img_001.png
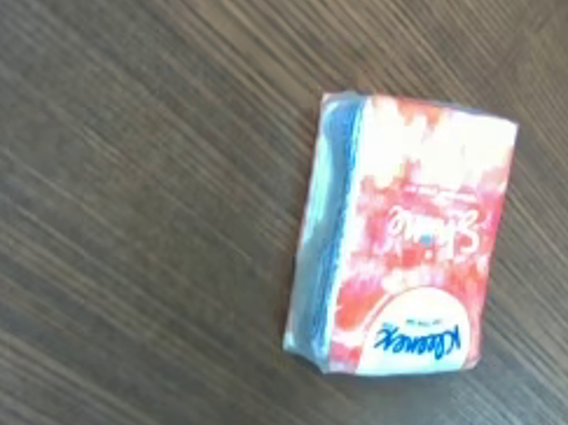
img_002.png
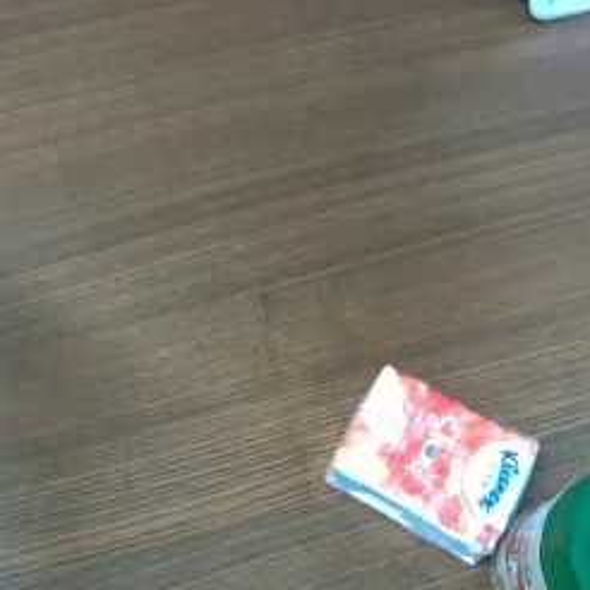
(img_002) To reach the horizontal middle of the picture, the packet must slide left.
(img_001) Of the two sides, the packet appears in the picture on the right.
